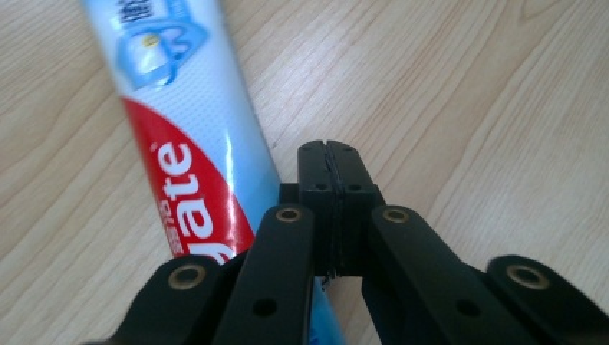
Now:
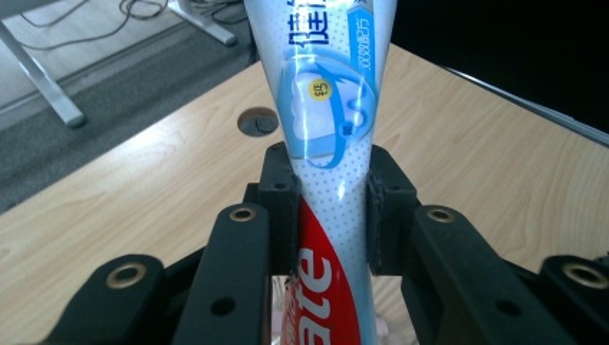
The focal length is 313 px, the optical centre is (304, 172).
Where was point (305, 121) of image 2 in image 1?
moved
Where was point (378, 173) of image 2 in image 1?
on the gripper
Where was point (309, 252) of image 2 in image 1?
moved
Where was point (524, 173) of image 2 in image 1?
out of view
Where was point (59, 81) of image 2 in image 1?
out of view
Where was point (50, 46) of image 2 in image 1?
out of view
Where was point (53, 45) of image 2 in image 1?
out of view
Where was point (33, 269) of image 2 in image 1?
out of view
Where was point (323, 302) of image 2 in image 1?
moved
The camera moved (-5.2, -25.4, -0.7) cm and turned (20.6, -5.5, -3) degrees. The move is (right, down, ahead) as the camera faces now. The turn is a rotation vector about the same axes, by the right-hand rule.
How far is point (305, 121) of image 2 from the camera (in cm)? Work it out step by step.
In image 1: it moved, so can't triangulate
Estimated depth: about 8.6 cm
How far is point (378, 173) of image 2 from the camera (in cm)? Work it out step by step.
In image 1: it moves with the camera, so can't triangulate
Estimated depth: about 8.9 cm
